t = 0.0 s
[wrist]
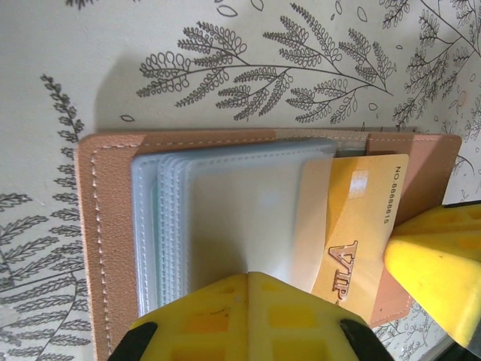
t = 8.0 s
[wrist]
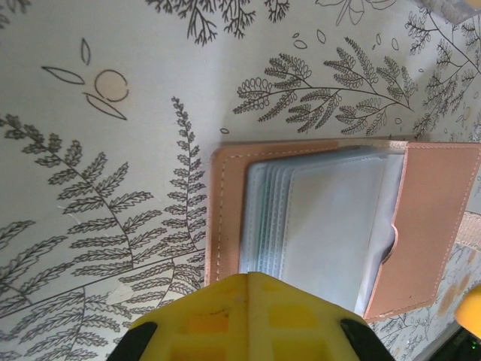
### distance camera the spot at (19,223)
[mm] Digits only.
65

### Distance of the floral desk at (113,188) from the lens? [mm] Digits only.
75

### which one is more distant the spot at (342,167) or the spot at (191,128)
spot at (342,167)

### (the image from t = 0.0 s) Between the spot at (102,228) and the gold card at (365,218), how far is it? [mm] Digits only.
95

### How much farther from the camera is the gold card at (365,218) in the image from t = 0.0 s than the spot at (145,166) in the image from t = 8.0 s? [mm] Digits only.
38

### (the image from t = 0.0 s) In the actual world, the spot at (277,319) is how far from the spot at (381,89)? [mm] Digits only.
106

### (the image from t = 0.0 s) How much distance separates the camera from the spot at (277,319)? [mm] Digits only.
71

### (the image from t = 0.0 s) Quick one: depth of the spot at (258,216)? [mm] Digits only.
88

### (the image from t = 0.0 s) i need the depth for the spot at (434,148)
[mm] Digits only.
137

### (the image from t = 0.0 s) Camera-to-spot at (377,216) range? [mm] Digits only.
120

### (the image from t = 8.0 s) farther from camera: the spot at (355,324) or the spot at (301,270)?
spot at (301,270)

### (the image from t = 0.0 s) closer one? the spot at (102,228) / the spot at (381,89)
spot at (102,228)

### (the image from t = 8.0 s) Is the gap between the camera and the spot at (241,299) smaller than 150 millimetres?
Yes

